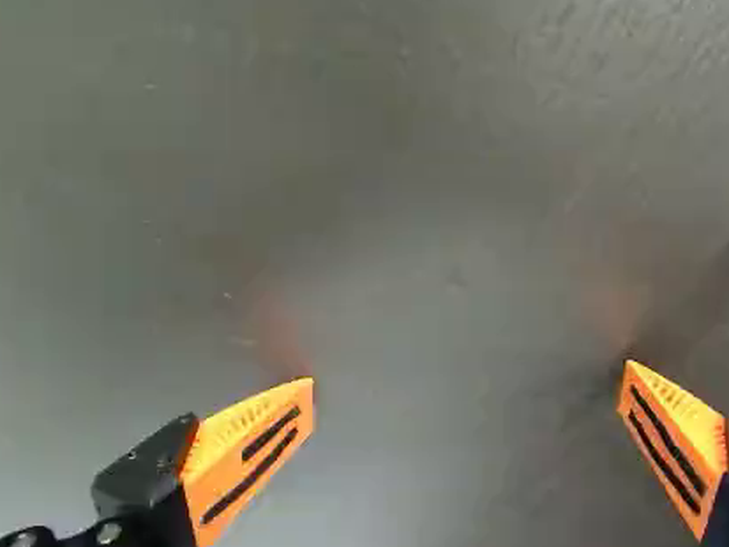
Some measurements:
The camera sees the point at (713, 507) at a depth of 9.9cm.
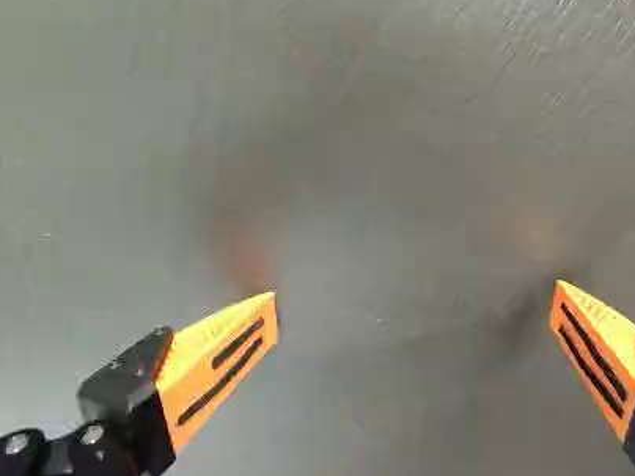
The camera sees the point at (340, 129) at a depth of 15.3cm.
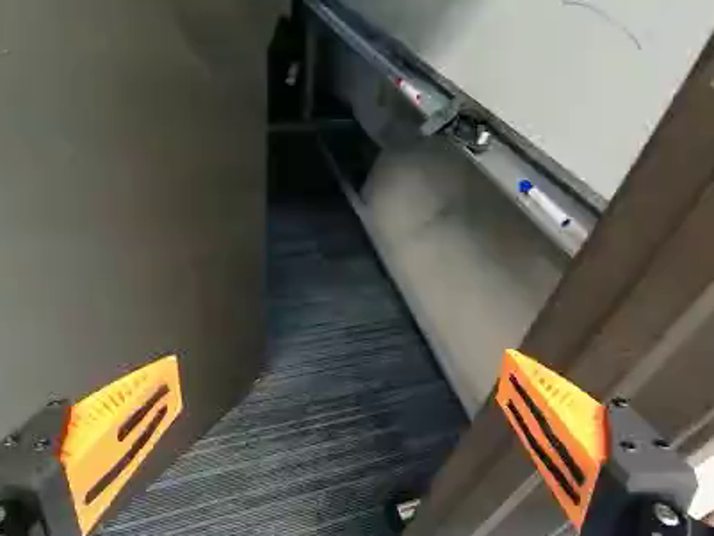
The camera sees the point at (472, 271) at a depth of 113.6cm.
